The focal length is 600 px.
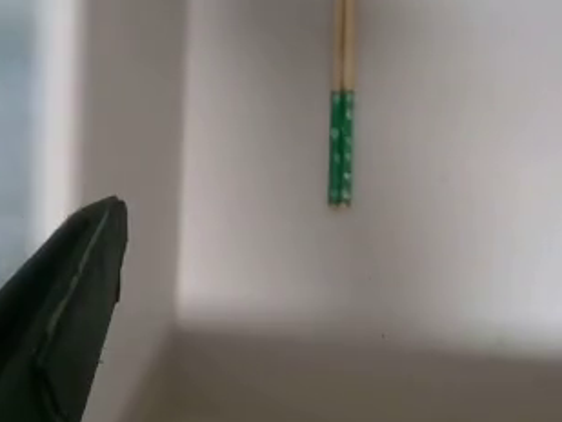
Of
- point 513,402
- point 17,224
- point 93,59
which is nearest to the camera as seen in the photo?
point 93,59

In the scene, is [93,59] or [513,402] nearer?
[93,59]

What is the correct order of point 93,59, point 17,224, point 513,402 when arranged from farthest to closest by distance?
point 17,224 → point 513,402 → point 93,59

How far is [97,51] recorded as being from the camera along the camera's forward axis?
308mm

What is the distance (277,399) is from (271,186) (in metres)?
0.153

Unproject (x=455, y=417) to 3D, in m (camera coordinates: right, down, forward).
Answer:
(0.124, 0.146, 0.404)

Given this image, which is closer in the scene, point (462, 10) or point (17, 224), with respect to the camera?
point (462, 10)

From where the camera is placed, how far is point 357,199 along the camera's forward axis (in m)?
0.410

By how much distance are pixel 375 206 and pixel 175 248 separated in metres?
0.143

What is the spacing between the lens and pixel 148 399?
1.229 ft

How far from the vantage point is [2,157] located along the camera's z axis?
2.907 feet

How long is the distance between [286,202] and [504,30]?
18.6cm

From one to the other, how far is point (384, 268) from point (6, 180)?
2.206 feet

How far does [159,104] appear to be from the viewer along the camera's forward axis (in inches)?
14.95

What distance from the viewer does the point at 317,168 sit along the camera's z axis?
1.328 feet

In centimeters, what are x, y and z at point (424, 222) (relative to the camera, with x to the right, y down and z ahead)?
(10.1, 0.9, 40.9)

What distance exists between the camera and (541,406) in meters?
0.388

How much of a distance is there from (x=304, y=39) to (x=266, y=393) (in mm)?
249

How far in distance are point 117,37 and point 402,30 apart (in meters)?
0.185

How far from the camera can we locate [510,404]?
395 millimetres

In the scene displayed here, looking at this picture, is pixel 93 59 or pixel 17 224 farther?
pixel 17 224

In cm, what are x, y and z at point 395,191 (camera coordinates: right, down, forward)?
(8.1, -1.3, 40.9)

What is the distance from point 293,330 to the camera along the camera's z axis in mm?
423
